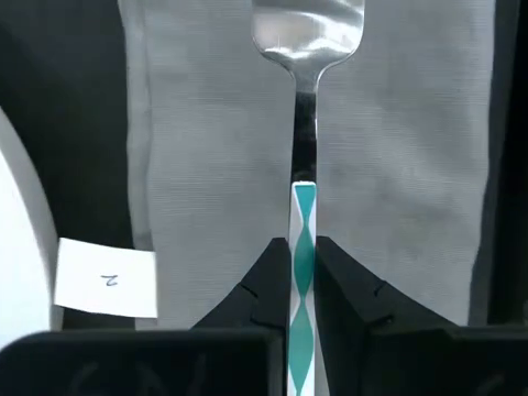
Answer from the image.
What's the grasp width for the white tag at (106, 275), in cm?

~2.5 cm

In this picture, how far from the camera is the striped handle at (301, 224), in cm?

~11.5 cm

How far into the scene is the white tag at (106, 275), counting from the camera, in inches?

~5.3 in

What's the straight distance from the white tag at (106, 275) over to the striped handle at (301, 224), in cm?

~7.8 cm

